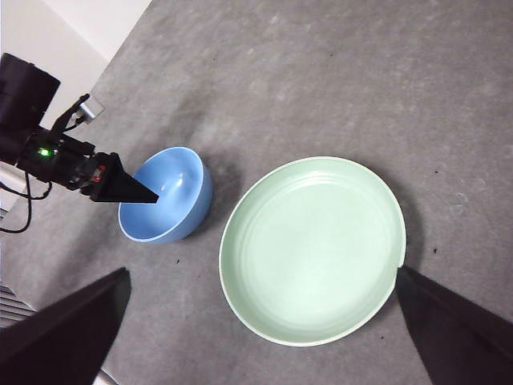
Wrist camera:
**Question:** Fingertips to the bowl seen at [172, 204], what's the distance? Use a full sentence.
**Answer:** The bowl seen at [172, 204] is located 16.1 inches from the end effector's fingertips.

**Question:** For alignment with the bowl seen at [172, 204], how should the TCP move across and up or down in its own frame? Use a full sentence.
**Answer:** The in-plane displacement from the gripper axis to the bowl seen at [172, 204] amounts to 5.0 inches left and 5.1 inches down.

